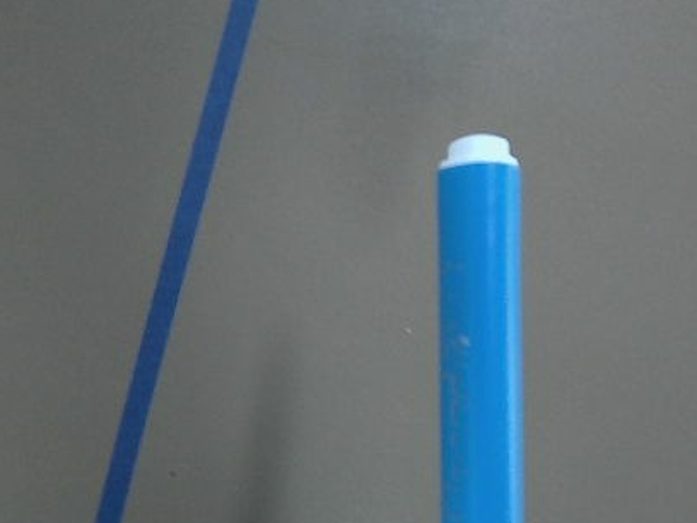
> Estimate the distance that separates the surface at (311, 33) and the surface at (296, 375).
Around 14.4cm, point to point.
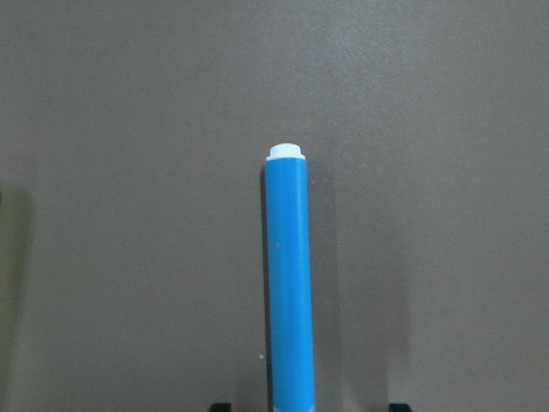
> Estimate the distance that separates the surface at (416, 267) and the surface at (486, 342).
Around 4.1cm, point to point.
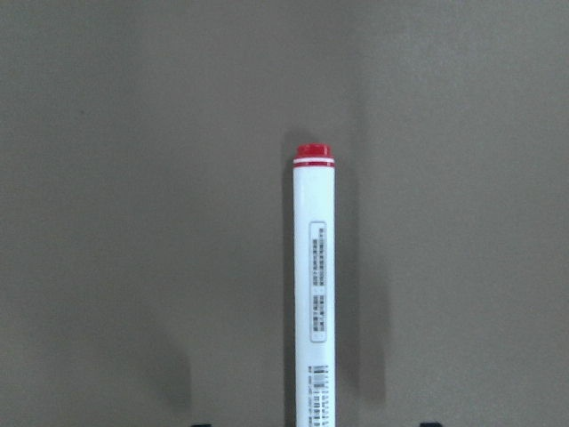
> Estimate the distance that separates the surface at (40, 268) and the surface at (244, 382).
Around 9.2cm, point to point.
